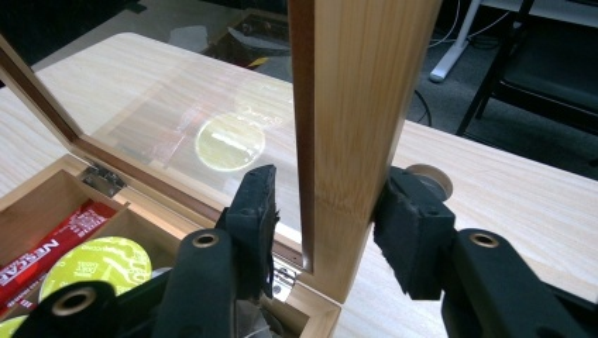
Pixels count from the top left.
The hinge located at (100,179) is at a depth of 215 millimetres.
In reality, the hinge located at (100,179) is 15 millimetres wide.
